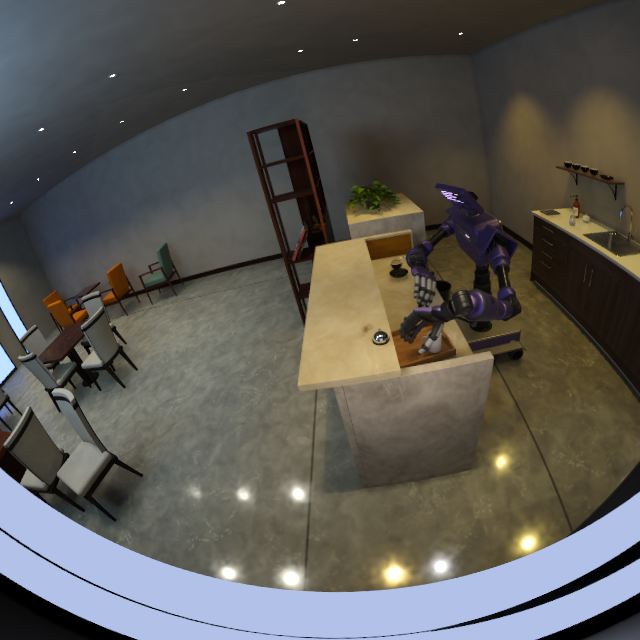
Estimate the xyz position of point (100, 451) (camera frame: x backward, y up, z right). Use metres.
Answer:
(-1.942, -1.036, -1.730)

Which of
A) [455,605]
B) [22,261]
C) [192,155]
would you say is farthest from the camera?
[22,261]

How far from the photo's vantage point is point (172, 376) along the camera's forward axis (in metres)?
3.44

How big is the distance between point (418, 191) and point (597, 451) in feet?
15.91

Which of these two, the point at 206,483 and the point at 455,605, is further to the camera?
the point at 206,483

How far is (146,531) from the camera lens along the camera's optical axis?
1.78m

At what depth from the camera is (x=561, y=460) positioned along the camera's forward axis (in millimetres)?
1550

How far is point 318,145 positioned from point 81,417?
5.01 m

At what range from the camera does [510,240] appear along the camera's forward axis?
1702 millimetres

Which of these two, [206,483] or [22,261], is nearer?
[206,483]

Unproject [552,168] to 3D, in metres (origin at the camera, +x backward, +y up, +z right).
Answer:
(-2.923, 1.901, 2.917)

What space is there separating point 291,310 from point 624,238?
12.961 feet

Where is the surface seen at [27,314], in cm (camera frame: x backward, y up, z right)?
(-553.2, 13.6, -725.8)

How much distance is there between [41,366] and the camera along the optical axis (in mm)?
2834

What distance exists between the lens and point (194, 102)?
4.00m

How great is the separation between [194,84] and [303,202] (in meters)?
2.33

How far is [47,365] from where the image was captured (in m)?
3.60

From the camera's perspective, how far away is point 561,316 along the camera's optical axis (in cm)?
269.3

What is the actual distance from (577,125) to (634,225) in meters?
1.26

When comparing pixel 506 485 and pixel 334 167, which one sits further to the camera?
pixel 334 167

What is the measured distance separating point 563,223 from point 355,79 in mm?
3860

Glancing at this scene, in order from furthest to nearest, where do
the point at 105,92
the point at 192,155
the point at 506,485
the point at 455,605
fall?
the point at 192,155
the point at 105,92
the point at 506,485
the point at 455,605

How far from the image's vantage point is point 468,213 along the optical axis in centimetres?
201.6
